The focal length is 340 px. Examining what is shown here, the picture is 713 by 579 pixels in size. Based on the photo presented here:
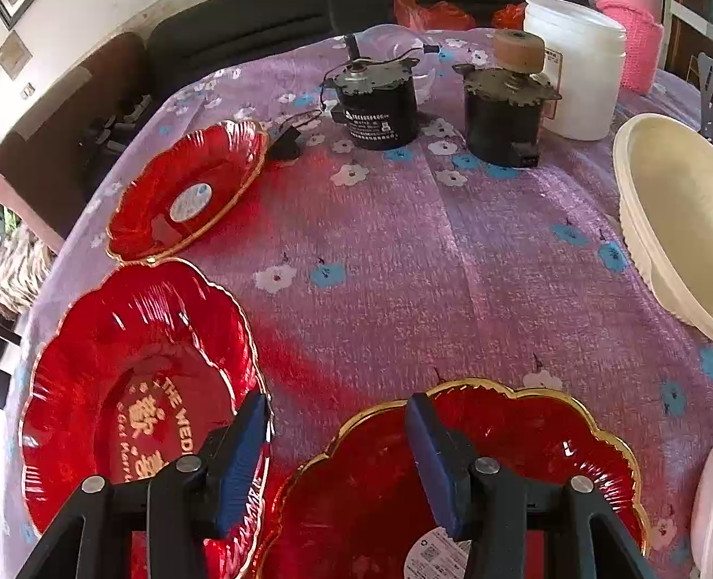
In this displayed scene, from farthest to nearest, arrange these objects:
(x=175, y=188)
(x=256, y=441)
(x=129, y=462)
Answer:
(x=175, y=188) > (x=129, y=462) > (x=256, y=441)

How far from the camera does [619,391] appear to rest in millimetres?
126

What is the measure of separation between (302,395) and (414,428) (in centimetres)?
7.5

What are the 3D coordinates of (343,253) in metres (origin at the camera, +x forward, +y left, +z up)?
(0.198, 0.008, 0.021)

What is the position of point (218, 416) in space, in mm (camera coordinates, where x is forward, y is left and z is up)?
(162, 75, -69)

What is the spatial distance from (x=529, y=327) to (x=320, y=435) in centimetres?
11.6

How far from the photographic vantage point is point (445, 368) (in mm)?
154

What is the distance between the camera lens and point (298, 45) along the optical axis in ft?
3.276

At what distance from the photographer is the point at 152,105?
1096 mm

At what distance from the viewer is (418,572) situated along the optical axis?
4.23 inches

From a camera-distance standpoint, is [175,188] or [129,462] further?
[175,188]

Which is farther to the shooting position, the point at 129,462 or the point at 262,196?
the point at 262,196

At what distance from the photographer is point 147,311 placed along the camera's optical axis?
18.0 cm

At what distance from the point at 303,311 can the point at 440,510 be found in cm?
13.3

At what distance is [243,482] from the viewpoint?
0.078 meters

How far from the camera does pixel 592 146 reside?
20.7 centimetres

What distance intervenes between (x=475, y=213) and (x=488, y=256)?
32 mm

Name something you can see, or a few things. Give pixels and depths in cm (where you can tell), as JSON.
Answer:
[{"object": "cream bowl", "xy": [696, 229]}, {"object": "small gold-rimmed red plate", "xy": [367, 517], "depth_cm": 12.3}, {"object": "pink bottle", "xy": [636, 16]}, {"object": "white jar", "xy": [581, 70]}]
